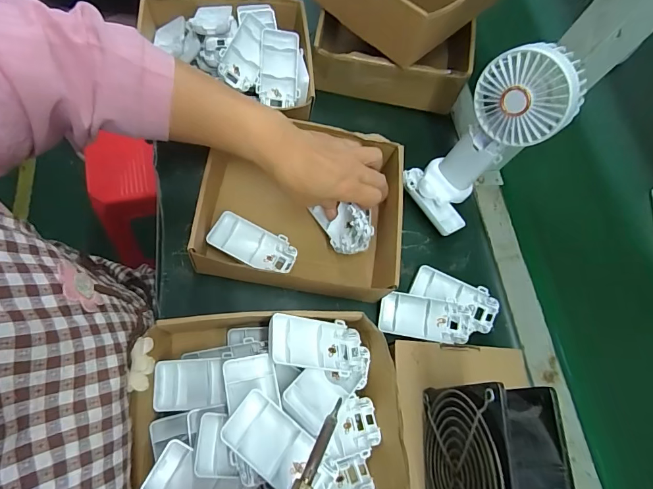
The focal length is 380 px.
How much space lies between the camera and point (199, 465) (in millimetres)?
284

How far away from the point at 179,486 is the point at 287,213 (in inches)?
11.65

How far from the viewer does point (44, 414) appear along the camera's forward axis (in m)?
0.21

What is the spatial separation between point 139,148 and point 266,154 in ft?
1.85

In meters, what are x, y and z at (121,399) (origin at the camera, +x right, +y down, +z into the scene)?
(-0.145, 0.110, 0.254)

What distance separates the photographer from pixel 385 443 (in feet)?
1.15

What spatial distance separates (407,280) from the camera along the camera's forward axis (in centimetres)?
46.2

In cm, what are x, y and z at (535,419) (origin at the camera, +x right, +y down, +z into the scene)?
(13.5, 11.5, 26.5)

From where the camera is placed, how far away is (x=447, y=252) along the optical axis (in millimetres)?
483

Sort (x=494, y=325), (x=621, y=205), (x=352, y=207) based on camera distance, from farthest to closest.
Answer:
(x=621, y=205)
(x=494, y=325)
(x=352, y=207)

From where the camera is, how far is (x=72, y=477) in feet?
0.69

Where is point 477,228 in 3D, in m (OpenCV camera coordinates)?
(0.187, -0.020, 0.500)

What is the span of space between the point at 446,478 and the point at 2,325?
32.0 cm

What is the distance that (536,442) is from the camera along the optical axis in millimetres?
255

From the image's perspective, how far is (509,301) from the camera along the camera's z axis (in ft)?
1.51

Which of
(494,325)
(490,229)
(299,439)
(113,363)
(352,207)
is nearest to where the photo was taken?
(113,363)

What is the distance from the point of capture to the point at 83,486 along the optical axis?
215 millimetres

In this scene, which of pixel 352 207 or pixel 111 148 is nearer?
pixel 352 207

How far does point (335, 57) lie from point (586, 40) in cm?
25.7

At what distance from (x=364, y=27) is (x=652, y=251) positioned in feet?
1.55

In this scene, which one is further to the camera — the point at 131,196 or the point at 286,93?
the point at 131,196

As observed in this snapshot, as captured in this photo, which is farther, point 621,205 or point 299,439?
point 621,205

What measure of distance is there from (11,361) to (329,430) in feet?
0.65
